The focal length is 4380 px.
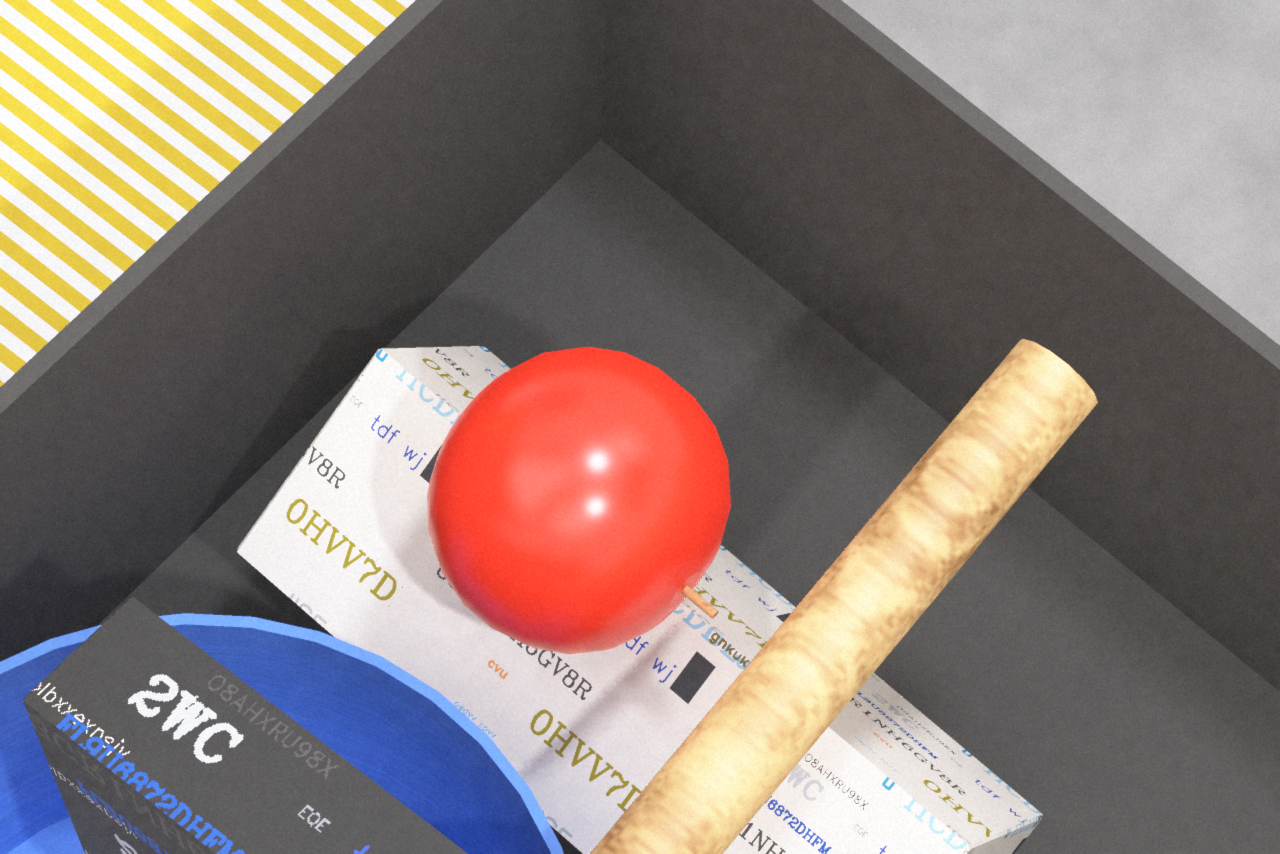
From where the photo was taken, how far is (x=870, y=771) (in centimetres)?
112.5

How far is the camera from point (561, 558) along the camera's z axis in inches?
42.33

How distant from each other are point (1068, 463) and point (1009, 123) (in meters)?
1.146

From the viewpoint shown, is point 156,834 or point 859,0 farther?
point 859,0

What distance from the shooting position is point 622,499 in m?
1.074

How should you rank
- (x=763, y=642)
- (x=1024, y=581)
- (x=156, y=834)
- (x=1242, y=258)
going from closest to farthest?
(x=156, y=834), (x=763, y=642), (x=1024, y=581), (x=1242, y=258)

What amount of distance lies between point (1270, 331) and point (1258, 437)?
1.196 metres

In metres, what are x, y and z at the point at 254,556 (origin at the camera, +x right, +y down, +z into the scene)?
(-0.104, 0.035, 1.184)

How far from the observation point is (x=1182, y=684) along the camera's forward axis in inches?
48.87

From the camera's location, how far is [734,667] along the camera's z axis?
3.731 ft

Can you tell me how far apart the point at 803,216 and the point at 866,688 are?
14.4cm

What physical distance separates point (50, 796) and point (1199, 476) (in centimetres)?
32.3

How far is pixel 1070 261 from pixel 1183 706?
16.3 centimetres

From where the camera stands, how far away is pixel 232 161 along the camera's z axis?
1305mm

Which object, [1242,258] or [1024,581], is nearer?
[1024,581]

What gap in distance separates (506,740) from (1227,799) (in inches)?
8.35

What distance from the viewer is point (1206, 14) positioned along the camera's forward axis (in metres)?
2.393

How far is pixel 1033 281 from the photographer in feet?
3.817

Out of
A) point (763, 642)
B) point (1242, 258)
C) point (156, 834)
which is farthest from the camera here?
point (1242, 258)

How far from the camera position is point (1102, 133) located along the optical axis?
7.748 feet

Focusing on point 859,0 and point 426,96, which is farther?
point 859,0

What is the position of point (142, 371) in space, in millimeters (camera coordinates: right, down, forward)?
(-129, -14, 1140)

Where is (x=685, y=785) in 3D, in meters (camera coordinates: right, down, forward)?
(0.011, 0.086, 1.048)
